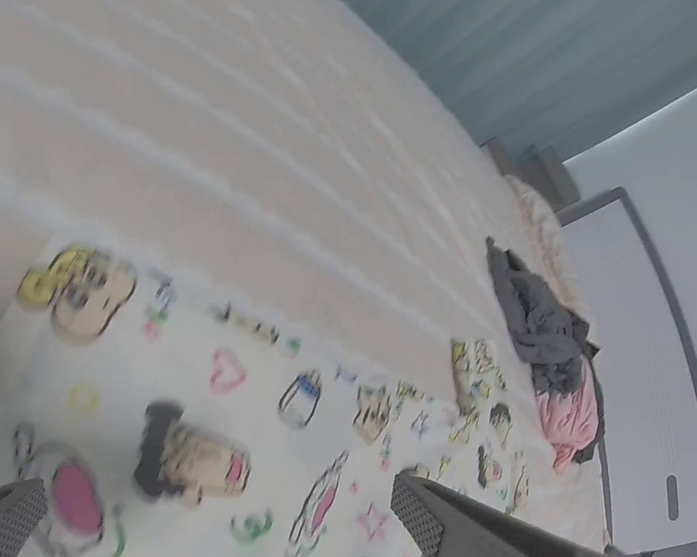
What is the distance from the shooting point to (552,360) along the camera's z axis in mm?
646

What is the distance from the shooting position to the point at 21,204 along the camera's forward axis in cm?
12.6

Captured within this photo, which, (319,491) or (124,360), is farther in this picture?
(319,491)

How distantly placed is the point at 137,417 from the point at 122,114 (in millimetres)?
188

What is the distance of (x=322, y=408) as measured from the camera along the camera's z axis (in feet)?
0.723

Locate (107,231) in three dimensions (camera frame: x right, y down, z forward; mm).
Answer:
(-119, -26, 159)

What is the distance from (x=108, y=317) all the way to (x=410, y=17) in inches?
58.68

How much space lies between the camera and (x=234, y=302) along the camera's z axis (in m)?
0.205

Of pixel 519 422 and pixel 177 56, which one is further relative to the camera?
pixel 519 422

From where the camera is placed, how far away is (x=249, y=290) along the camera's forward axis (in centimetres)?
22.0

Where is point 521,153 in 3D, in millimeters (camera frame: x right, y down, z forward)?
(917, -632, 1910)

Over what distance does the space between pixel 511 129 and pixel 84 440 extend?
6.666ft

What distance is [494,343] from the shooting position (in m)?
0.518

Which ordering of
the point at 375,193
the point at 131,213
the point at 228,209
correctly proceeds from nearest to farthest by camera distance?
the point at 131,213 < the point at 228,209 < the point at 375,193

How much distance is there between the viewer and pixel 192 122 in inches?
9.56

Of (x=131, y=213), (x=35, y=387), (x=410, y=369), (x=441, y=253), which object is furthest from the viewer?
(x=441, y=253)

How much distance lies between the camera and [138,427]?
132 mm

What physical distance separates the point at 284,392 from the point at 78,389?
113 millimetres

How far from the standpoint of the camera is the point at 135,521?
11.5cm

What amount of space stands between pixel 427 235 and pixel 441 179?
234 mm

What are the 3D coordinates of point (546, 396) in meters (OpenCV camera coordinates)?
(0.379, 0.206, 0.674)

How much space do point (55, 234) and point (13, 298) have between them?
3.9 centimetres
